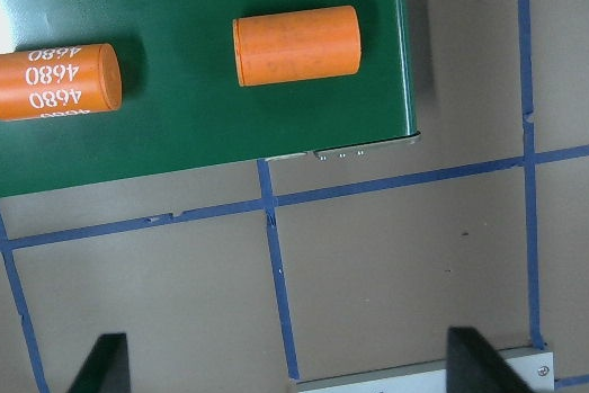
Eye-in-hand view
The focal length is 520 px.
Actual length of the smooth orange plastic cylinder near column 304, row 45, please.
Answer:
83 millimeters
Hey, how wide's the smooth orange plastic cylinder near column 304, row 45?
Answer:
44 millimeters
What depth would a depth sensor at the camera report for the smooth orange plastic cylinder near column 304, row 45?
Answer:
345 millimeters
